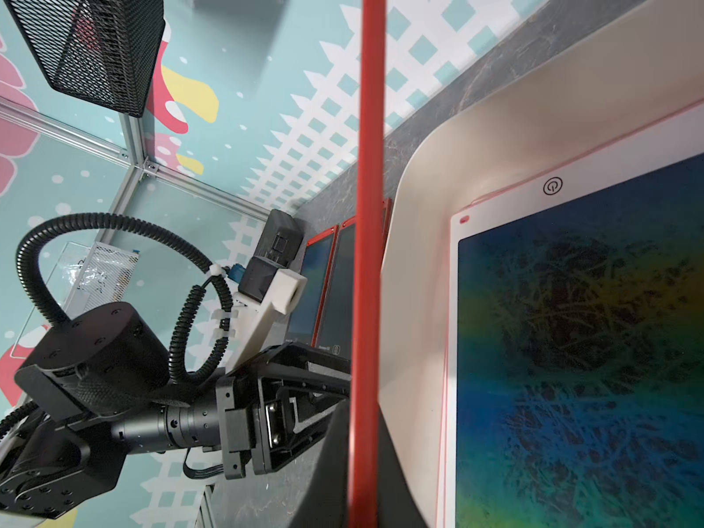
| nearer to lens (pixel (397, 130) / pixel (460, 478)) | pixel (460, 478) |
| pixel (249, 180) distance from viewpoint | 0.84 meters |
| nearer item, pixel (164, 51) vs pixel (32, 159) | pixel (164, 51) |
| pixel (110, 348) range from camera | 0.20 meters |
